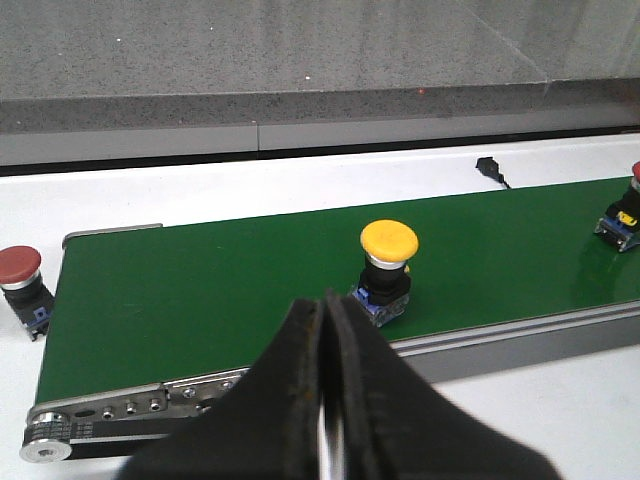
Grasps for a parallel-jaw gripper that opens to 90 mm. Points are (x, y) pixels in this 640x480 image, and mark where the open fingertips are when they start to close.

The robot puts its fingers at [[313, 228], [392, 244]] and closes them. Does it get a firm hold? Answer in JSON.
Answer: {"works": false, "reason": "finger_hits_object"}

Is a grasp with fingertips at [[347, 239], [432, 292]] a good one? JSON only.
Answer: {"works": true}

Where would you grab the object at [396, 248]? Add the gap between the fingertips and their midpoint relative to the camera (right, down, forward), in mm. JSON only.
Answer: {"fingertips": [[341, 257], [426, 277]], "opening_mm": 60, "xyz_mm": [44, 34, 340]}

